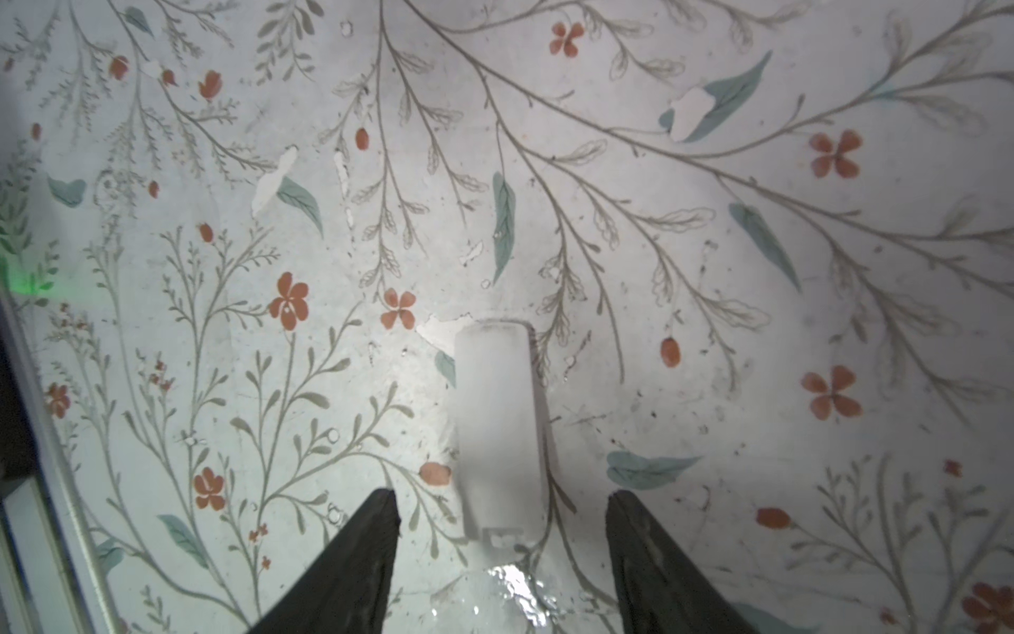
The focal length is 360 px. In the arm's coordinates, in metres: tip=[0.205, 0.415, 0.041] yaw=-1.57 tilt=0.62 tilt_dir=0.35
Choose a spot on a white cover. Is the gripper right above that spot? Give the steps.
White cover: pixel (496, 406)
Spot straight below the gripper: (514, 482)
Gap right in the picture ≈ -0.006 m
Gap up in the picture ≈ 0.023 m
Picture right, in the arm's axes = (cos(yaw), sin(yaw)) = (cos(-1.57), sin(-1.57)) = (0.001, -1.000)
Picture up, in the arm's axes = (-sin(yaw), cos(yaw)) = (1.000, 0.001)
Move = gap right * picture right + gap up * picture up = -0.006 * (0.001, -1.000) + 0.023 * (1.000, 0.001) = (0.023, 0.006) m
Goal = tip + move = (0.205, 0.415) + (0.023, 0.006) = (0.228, 0.421) m
Distance to move = sqrt(0.023^2 + 0.006^2) = 0.024 m
Lined up (within 0.02 m)? 0.024 >= 0.02, so no
